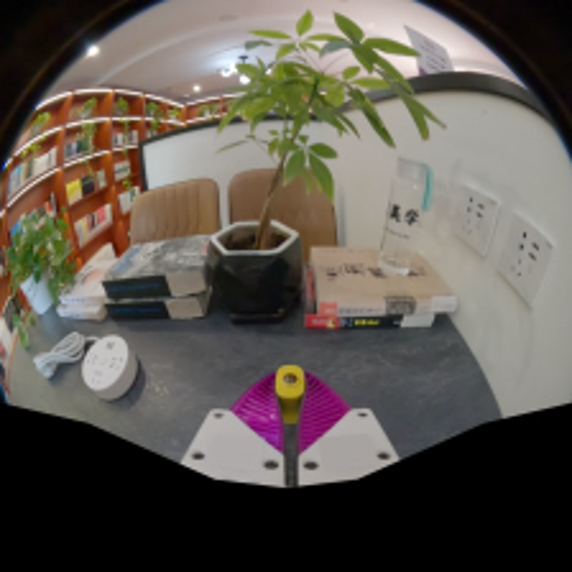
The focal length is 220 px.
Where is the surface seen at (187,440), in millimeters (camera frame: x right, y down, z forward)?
(-106, 167, 178)

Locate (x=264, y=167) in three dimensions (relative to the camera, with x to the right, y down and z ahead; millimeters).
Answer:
(-132, -702, 1195)

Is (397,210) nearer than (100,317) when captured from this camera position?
Yes

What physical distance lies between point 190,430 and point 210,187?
75.4 centimetres

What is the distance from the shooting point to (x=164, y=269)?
0.300 metres

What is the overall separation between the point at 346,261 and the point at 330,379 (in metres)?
0.204

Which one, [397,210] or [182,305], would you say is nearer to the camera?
[397,210]

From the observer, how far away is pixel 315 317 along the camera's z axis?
30.6 centimetres

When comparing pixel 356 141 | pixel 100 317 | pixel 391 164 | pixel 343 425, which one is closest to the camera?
pixel 343 425

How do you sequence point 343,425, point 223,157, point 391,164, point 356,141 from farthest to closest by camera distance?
point 223,157, point 356,141, point 391,164, point 343,425

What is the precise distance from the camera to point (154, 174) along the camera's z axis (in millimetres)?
1132

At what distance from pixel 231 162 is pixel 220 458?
139.2 cm

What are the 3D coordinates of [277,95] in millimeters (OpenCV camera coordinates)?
(-11, -215, 183)

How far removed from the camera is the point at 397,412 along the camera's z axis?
0.200m

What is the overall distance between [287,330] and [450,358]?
252mm

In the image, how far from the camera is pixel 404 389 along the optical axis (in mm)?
223

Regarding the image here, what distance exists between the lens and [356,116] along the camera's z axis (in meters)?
0.608

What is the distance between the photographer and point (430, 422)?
177 millimetres

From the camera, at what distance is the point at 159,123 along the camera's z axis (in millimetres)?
2447

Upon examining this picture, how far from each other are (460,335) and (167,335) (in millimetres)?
473

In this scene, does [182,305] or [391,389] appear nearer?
[391,389]

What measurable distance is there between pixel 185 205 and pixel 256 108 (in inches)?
26.14

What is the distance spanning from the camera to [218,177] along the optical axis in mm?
1209
